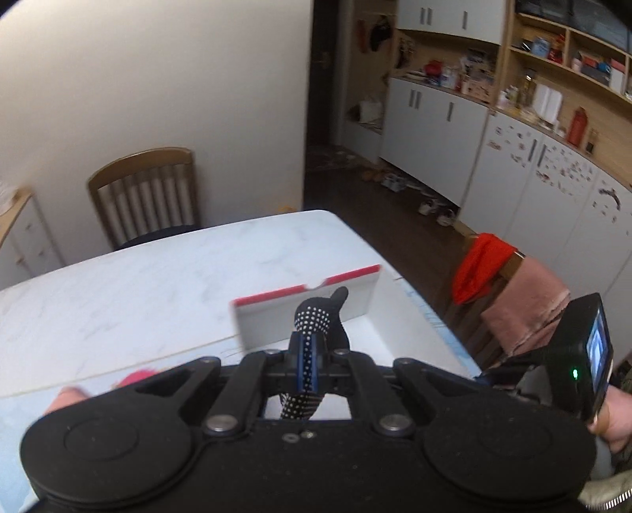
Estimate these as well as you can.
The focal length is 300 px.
1. Find the distance between the spot at (318, 242) and the camera. Answer in a sentence.
The spot at (318, 242) sits about 58.7cm away.
2. Locate any tabletop and estimate the distance from the camera (cm). Don't guess: give "not visible" if it isn't shown.
(130, 292), 45.8cm
